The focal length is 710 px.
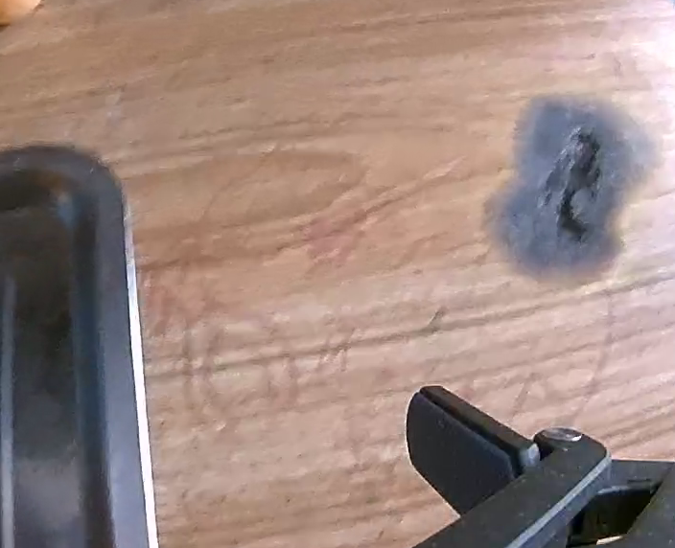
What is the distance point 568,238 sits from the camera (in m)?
0.246

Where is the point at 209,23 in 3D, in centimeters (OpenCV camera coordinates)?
(-5.2, -10.7, 29.2)

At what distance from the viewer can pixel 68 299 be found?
0.223 meters

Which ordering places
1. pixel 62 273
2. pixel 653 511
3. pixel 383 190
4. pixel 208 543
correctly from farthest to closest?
pixel 383 190 > pixel 62 273 > pixel 208 543 > pixel 653 511

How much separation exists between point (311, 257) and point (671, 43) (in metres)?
0.204

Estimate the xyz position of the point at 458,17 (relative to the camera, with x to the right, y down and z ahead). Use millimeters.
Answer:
(57, -110, 298)

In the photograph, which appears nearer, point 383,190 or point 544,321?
point 544,321

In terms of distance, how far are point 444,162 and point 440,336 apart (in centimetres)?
6.9

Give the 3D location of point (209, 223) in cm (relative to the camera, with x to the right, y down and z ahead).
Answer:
(-4.4, -1.7, 24.2)

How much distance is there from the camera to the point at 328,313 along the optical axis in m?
0.228

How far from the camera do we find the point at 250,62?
0.919 ft

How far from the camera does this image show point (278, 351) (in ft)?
0.725

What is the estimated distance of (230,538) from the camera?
192mm

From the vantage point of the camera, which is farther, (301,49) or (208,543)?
(301,49)

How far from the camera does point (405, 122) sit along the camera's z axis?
10.54 inches

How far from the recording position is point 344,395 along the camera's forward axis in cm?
21.5

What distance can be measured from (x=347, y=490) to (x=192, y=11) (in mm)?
211

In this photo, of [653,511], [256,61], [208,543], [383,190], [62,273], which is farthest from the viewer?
[256,61]

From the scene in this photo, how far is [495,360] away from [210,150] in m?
0.125

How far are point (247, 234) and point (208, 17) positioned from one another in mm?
113

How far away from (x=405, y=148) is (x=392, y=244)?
4.2 centimetres

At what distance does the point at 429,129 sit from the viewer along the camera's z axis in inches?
10.50

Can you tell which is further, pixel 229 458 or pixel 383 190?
pixel 383 190
